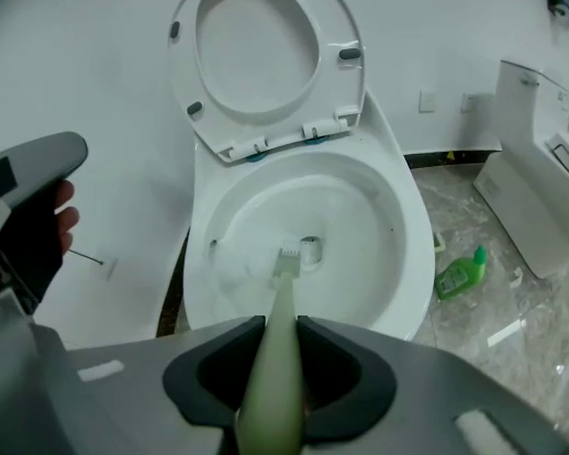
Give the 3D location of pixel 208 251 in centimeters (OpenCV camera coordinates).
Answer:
(-13.4, 4.1, 27.2)

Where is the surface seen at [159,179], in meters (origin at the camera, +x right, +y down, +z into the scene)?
(-0.637, -0.253, 0.716)

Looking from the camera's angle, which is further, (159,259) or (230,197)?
(159,259)

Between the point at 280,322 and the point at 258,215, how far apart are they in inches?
12.15

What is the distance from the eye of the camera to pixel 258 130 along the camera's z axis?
325mm

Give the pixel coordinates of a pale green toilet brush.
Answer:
(276, 351)

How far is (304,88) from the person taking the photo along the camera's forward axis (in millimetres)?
255

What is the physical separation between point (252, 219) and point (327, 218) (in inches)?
7.09

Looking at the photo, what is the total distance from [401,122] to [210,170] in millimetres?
794

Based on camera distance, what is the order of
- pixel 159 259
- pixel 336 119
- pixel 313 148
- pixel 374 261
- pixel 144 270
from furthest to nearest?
pixel 159 259
pixel 144 270
pixel 313 148
pixel 336 119
pixel 374 261

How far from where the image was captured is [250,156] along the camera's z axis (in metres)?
0.368

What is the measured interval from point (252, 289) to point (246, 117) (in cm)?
34.0

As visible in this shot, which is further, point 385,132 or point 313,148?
point 313,148

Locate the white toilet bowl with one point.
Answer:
(391, 296)

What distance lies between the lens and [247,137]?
336 mm

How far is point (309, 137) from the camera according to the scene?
12.57 inches

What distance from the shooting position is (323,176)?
36.4cm

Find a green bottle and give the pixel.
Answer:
(459,272)

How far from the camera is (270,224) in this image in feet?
1.324

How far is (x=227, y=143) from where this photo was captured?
1.120ft
